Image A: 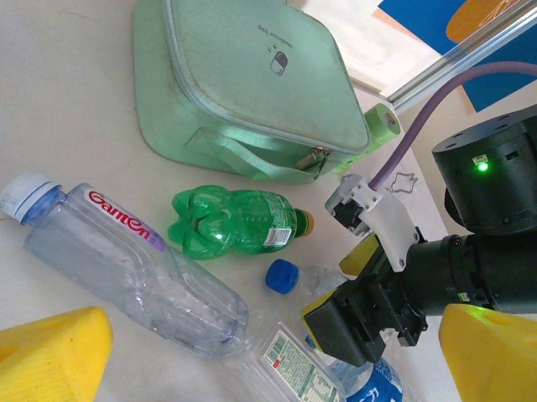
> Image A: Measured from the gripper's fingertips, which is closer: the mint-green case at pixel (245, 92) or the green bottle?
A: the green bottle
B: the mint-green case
A
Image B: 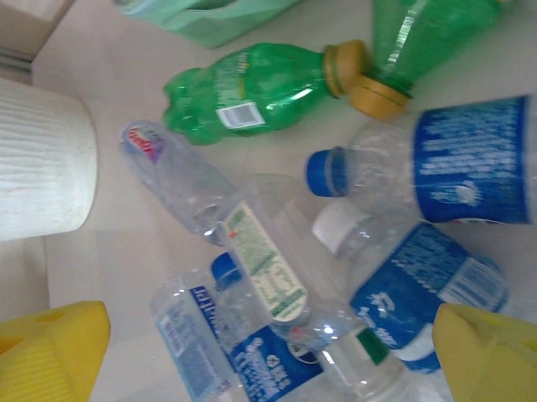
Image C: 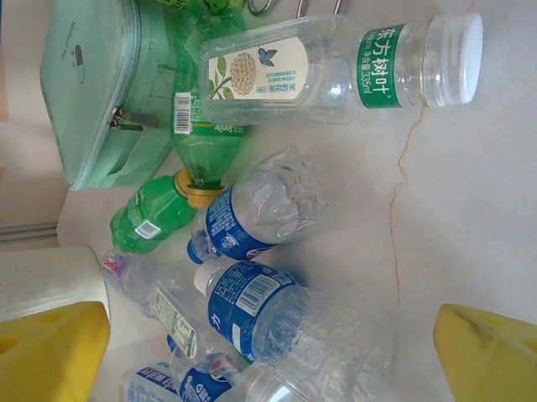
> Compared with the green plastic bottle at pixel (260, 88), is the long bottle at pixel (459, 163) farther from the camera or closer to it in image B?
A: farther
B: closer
B
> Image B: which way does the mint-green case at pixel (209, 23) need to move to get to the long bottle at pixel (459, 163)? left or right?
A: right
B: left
A
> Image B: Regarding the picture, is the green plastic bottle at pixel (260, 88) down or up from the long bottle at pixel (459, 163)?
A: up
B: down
A
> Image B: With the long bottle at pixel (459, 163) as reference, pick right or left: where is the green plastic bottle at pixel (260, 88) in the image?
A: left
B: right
A
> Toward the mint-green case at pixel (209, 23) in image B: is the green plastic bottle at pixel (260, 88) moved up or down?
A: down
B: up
B
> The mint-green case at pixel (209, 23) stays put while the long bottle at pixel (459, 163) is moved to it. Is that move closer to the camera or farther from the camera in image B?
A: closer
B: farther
B
